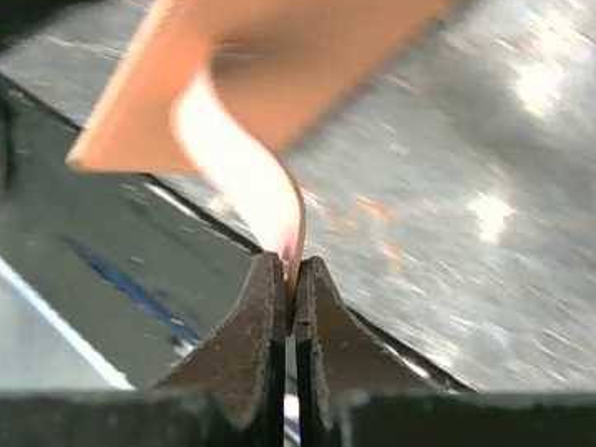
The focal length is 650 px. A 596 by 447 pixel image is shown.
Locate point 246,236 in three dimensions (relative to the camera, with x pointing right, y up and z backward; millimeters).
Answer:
(-21, -5, -263)

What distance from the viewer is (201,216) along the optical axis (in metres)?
0.278

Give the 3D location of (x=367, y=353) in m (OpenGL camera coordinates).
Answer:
(0.010, -0.018, -0.093)

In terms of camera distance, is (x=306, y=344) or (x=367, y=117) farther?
(x=367, y=117)

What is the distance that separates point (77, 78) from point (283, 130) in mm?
148

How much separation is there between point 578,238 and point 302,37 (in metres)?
0.091

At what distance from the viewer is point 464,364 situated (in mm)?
210

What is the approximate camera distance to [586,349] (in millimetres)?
182

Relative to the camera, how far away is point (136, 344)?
329 mm

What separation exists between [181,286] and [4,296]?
190mm

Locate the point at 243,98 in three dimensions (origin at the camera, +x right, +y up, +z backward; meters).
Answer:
(-0.016, 0.036, -0.188)

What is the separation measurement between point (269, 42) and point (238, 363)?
10.1cm

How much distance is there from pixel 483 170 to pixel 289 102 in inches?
2.41

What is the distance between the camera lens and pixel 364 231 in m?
0.223

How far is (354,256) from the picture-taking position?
0.749 ft

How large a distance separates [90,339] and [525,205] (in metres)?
0.259

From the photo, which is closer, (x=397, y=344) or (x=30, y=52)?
(x=397, y=344)

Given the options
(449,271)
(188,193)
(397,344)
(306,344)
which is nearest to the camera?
(306,344)

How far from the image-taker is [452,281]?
205mm

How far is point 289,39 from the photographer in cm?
16.7

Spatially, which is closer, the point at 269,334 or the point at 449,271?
the point at 269,334

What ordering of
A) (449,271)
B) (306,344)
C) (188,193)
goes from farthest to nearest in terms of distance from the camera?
(188,193) > (449,271) > (306,344)

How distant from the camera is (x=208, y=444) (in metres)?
0.038
